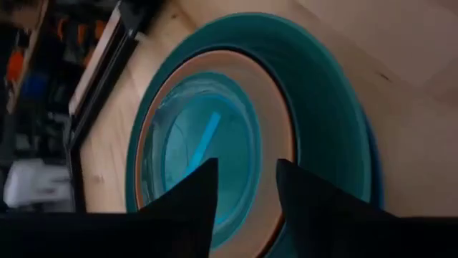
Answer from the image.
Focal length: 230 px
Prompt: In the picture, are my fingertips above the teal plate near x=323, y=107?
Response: No.

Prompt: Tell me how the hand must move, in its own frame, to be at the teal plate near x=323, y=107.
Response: 1.8 in right, 0.8 in up, 1.6 in forward.

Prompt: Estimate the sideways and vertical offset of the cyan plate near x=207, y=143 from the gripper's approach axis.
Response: 1.3 in left, 1.2 in down.

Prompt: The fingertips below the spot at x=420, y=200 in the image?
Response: No.

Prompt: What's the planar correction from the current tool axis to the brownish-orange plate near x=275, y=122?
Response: 0.8 in right, 0.3 in up.

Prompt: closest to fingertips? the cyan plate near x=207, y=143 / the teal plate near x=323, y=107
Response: The teal plate.

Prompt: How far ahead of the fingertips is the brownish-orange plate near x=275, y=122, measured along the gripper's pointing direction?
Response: 2.1 in.

